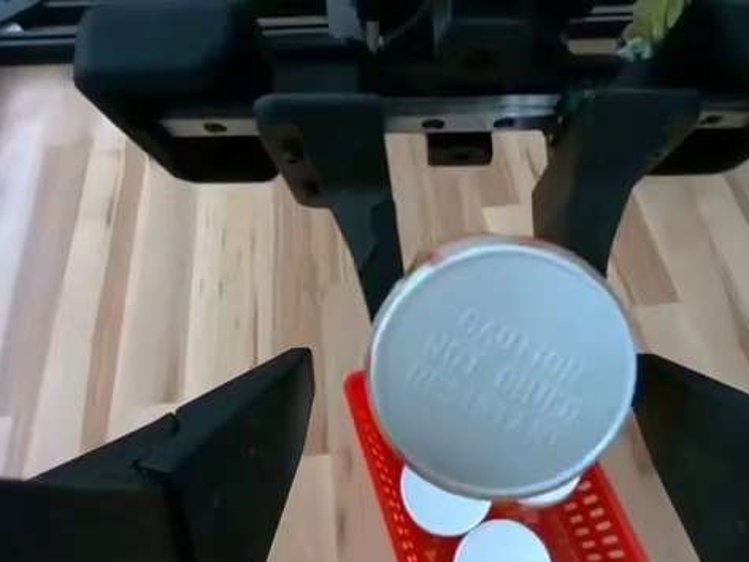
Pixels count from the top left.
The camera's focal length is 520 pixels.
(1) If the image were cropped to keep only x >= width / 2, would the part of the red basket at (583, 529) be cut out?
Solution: no
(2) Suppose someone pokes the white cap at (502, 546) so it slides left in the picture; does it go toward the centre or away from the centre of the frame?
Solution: toward the centre
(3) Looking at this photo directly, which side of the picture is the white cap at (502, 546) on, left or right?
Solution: right
